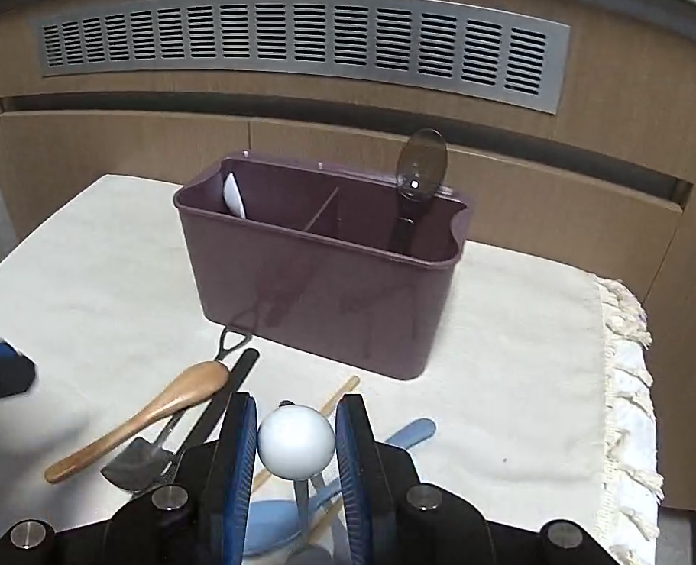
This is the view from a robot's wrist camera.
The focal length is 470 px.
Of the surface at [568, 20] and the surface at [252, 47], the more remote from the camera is the surface at [252, 47].
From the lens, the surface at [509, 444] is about 28.2 cm away.
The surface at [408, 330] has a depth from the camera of 29.2 cm.
